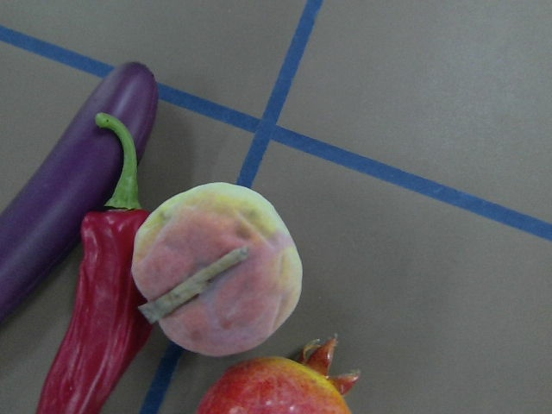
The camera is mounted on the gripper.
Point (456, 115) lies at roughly 26 cm from the camera.
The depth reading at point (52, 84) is 27 cm.
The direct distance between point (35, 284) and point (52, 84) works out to 14 cm.
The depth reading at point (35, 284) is 23 cm.
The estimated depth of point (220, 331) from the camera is 18 cm.
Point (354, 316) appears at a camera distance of 24 cm.
